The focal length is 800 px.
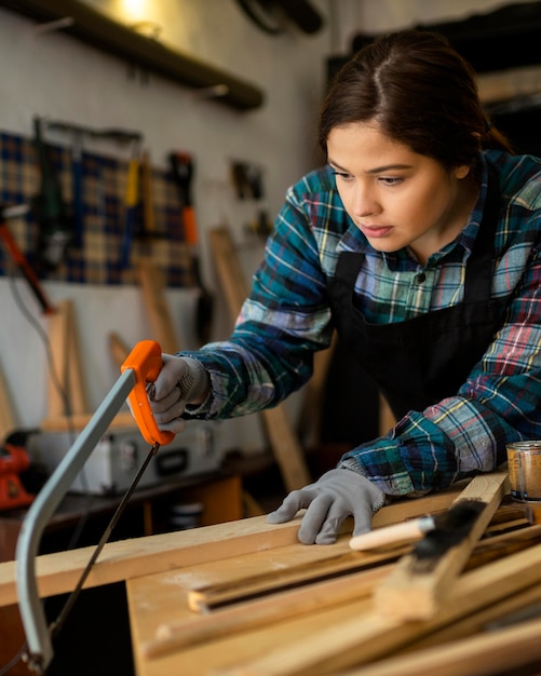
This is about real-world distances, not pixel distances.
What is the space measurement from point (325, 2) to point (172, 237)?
222cm

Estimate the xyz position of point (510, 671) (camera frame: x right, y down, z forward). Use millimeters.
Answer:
(212, 295, 709)

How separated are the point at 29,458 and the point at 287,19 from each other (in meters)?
3.06

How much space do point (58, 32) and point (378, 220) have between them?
2.06 meters

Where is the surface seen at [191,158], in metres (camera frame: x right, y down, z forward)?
(-0.36, -0.82, 3.63)

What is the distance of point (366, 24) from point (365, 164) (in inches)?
159

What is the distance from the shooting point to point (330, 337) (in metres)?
1.77

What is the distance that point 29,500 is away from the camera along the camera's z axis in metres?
2.28

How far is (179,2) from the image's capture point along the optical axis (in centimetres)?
364

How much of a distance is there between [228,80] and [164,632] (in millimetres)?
3237

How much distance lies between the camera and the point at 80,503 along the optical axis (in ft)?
7.61

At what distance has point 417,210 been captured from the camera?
4.45 feet

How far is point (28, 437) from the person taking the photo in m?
2.53

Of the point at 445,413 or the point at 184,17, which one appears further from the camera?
the point at 184,17

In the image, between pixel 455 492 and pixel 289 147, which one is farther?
pixel 289 147

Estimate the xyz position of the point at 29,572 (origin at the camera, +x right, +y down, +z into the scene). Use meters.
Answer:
(-0.25, 0.25, 0.84)

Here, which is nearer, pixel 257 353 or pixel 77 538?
pixel 257 353

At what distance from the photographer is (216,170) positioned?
152 inches

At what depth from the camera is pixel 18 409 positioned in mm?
2754

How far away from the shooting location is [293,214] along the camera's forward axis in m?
1.72

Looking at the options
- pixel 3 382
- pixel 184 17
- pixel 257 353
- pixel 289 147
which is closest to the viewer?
pixel 257 353

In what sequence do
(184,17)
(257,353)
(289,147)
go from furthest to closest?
1. (289,147)
2. (184,17)
3. (257,353)

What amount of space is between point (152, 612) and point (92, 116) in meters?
2.58
